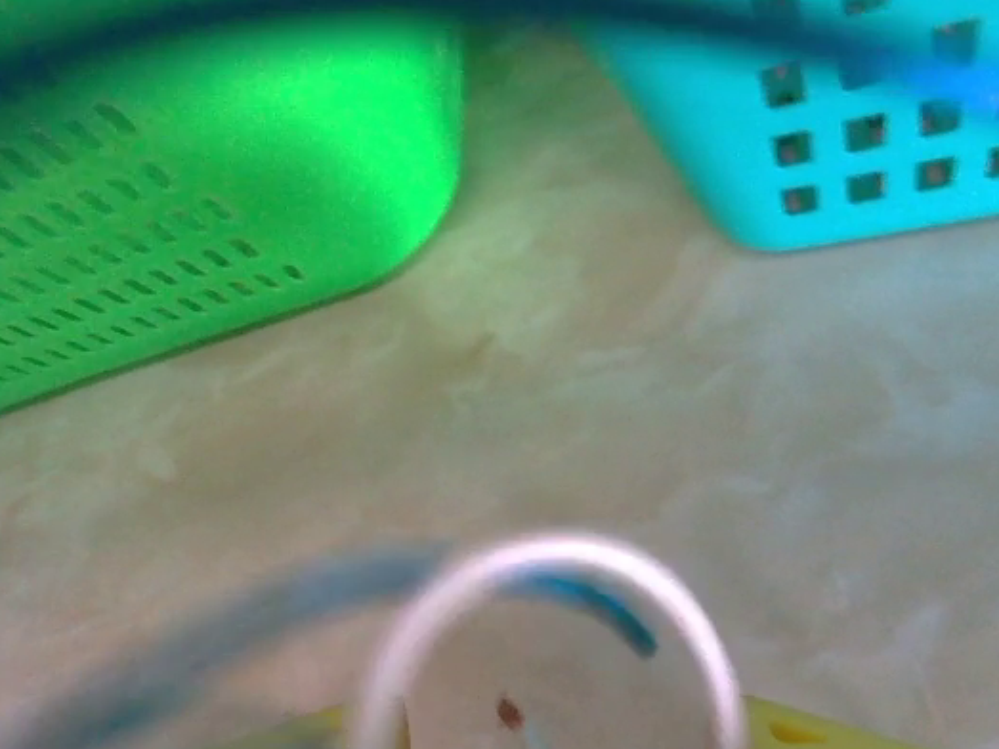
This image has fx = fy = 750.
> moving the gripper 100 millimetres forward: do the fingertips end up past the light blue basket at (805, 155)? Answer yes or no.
Yes
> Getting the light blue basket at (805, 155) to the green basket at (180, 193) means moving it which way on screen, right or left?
Left
